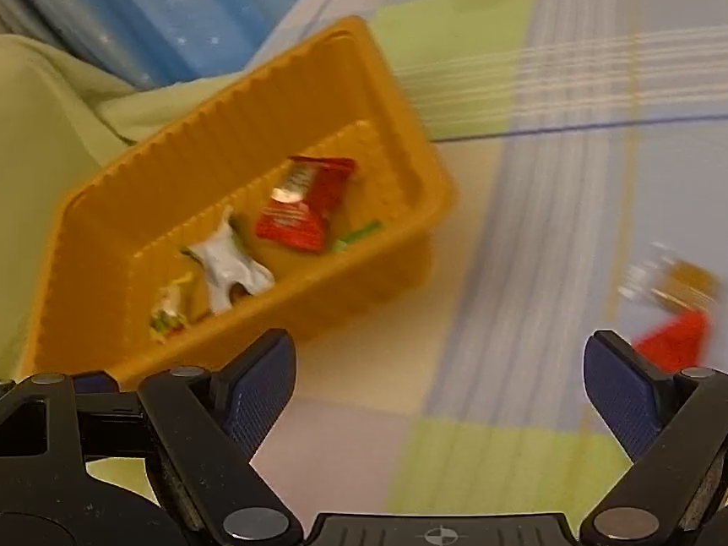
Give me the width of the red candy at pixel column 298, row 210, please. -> 0.036 meters
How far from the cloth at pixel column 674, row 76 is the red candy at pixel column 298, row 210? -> 0.233 meters
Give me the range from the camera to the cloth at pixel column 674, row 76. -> 0.350 meters
